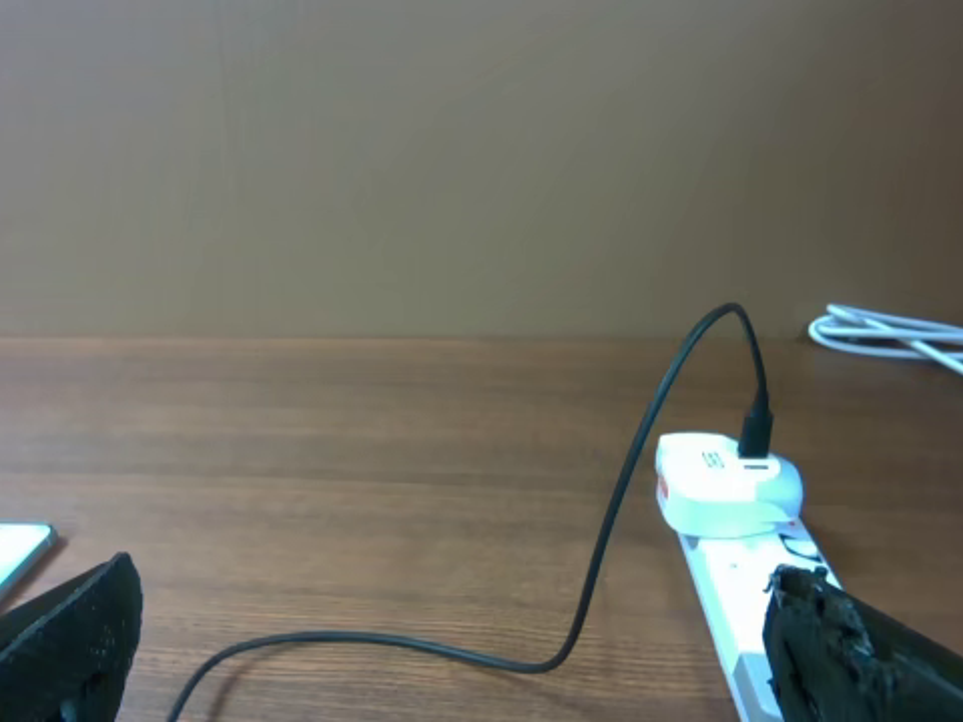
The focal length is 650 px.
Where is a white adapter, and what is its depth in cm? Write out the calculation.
Pixel: (731, 498)
Opposite edges: (696, 587), (813, 543)
Size in the image = sqrt((813 - 696)^2 + (587 - 543)^2) = 125 px
Actual size: about 6.6 cm
Distance = focal length * actual size / size in the image = 650 * 6.6 / 125 = 34.3 cm
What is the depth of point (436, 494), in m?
0.420
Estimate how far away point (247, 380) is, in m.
0.571
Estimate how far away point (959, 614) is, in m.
0.324
